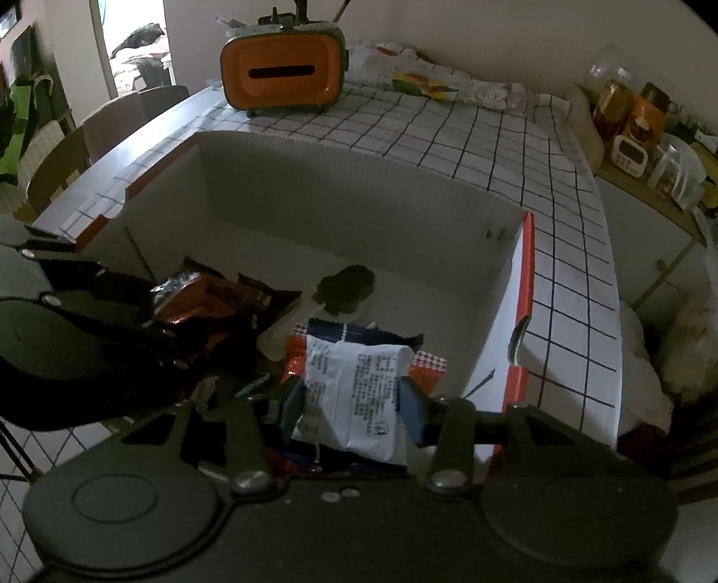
Input: In this picture, how far from the camera is the surface at [311, 438]? [cm] Return JSON.
Output: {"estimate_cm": 14.1}
Input: Point to the white-and-navy printed packet. Return JSON.
Output: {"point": [359, 390]}
Input: How far is the checked tablecloth at [449, 135] away from the surface at [321, 50]? [cm] Return JSON.
Output: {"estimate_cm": 23.3}
Input: Estimate the camera's range to the orange tissue holder. [cm] Return JSON.
Output: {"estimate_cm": 40.8}
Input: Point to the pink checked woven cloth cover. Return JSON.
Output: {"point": null}
